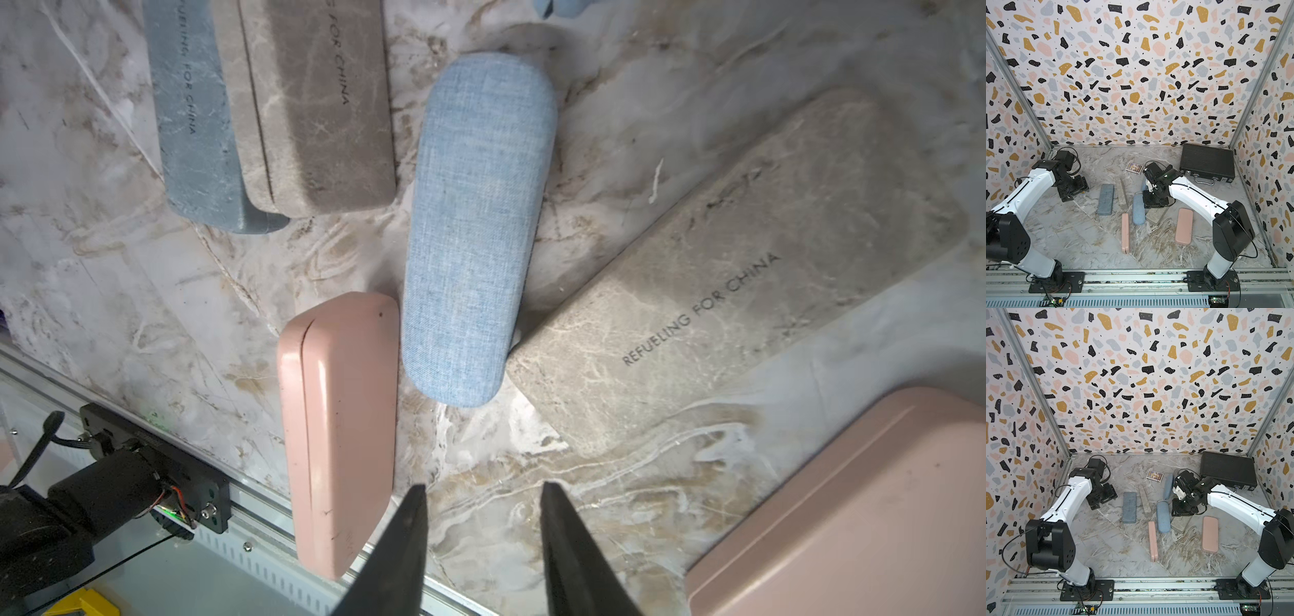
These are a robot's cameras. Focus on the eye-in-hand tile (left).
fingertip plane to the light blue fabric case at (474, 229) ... 3.5 inches.
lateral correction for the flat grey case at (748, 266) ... Right: 3.8 inches.
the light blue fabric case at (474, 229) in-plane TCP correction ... Left: 0.2 inches, up: 1.9 inches.
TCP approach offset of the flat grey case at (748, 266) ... 2.4 inches.
